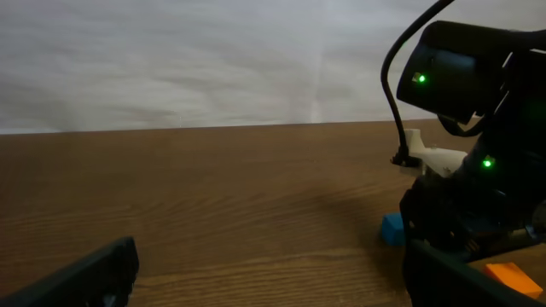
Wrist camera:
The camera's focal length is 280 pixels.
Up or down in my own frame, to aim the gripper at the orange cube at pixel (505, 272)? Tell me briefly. The gripper should go down.
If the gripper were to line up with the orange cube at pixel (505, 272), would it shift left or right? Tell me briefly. From what I can see, right.
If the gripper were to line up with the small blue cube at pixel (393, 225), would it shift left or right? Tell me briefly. From what I can see, right.
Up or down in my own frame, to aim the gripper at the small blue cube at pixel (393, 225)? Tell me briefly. It's down.
